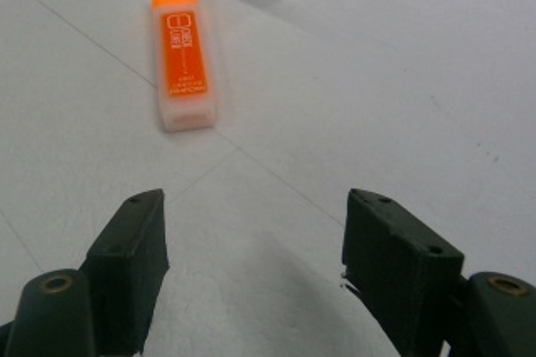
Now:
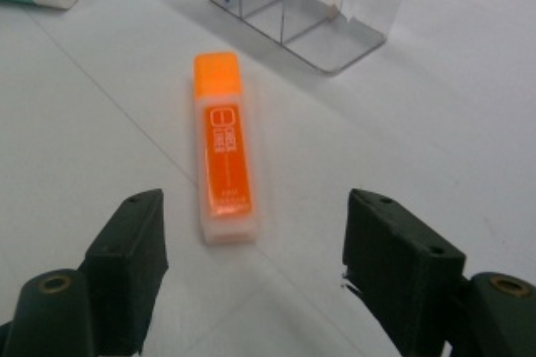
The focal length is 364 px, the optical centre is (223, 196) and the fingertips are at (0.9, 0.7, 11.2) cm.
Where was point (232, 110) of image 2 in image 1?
[189, 16]
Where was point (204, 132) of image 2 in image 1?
[161, 34]
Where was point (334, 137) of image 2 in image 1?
[289, 43]
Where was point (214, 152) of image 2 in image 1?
[171, 48]
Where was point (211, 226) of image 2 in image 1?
[168, 107]
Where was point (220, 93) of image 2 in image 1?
[176, 2]
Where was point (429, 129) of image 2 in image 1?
[378, 31]
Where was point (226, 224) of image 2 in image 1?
[183, 104]
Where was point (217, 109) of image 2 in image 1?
[174, 15]
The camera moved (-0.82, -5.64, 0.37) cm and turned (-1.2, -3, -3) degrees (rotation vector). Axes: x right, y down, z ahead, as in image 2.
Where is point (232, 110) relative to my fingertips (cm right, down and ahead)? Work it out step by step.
Match in image 1: (189, 16)
Lens distortion: small
Corrected for the turn = (189, 16) rotated by (1.2, 3, 3) degrees = (218, 6)
Parallax in y = 6 - 110 = -104 px
Pixels from centre = 6 - 196 = -190 px
Depth = (focal length * move down - pixels from centre * move ahead) / parallax = (364 * (-5.64) - (-190) * 0.37) / (-104) = (-2052.96 - (-70.3)) / (-104) = -1982.66 / (-104) = 19.1 cm
Right of the camera = (x - centre x) * depth / focal length = (232 - 223) * 19.1 / 364 = 0.5 cm
Down from the camera = (y - centre y) * depth / focal length = (110 - 196) * 19.1 / 364 = -4.5 cm
From the fingertips = (right, down, depth) - fingertips = (0.5, -4.5, 19.1) - (0.9, 0.7, 11.2) = (-0.4, -5.2, 7.9) cm
If I closed now, would that point be between the fingertips? no
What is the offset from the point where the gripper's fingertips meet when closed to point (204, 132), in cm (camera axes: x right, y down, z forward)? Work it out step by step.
Match in image 1: (161, 34)
Lens distortion: small
Corrected for the turn = (161, 34) rotated by (1.2, 3, 3) degrees = (189, 23)
Parallax in y = 23 - 132 = -109 px
Pixels from centre = 23 - 196 = -173 px
Depth = (focal length * move down - pixels from centre * move ahead) / parallax = (364 * (-5.64) - (-173) * 0.37) / (-109) = (-2052.96 - (-64.01)) / (-109) = -1988.95 / (-109) = 18.2 cm
Right of the camera = (x - centre x) * depth / focal length = (204 - 223) * 18.2 / 364 = -1.0 cm
Down from the camera = (y - centre y) * depth / focal length = (132 - 196) * 18.2 / 364 = -3.2 cm
From the fingertips = (right, down, depth) - fingertips = (-1.0, -3.2, 18.2) - (0.9, 0.7, 11.2) = (-1.9, -3.9, 7.0) cm
If I closed now, would that point be between the fingertips? no
